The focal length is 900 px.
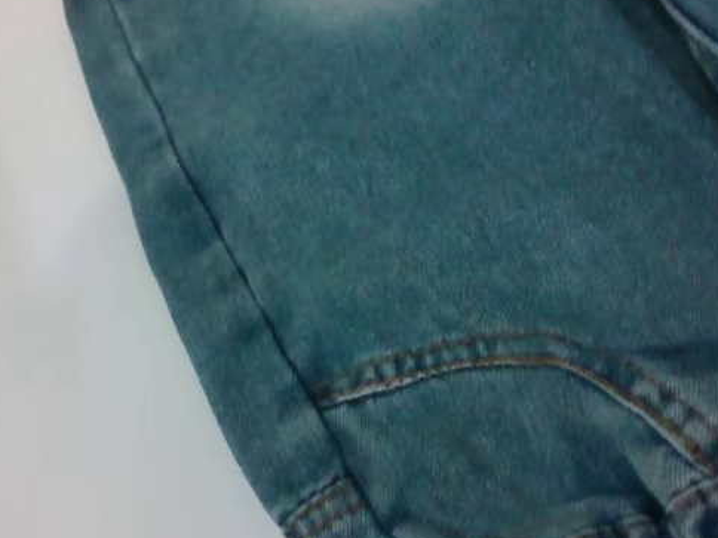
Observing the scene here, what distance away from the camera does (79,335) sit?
30.5 centimetres

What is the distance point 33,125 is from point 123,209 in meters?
0.065

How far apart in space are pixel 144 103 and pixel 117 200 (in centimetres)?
4.2

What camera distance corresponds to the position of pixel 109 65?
1.175 feet

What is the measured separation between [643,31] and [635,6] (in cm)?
1.1

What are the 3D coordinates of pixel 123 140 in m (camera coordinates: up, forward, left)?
(0.049, 0.339, 0.089)

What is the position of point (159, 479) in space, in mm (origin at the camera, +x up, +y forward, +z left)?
(-64, 273, 61)

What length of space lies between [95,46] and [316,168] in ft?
0.404

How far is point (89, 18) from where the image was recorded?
1.222 ft

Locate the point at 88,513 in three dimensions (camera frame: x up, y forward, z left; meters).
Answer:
(-0.075, 0.275, 0.083)

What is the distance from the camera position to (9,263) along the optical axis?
1.076 feet

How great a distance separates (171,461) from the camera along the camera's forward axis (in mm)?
275

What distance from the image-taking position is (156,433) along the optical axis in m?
0.281

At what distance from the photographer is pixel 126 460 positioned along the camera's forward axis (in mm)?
279

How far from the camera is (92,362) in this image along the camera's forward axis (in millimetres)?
299

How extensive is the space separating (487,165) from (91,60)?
174 mm

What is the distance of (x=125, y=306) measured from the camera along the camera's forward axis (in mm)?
306

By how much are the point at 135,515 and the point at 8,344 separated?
0.275 ft
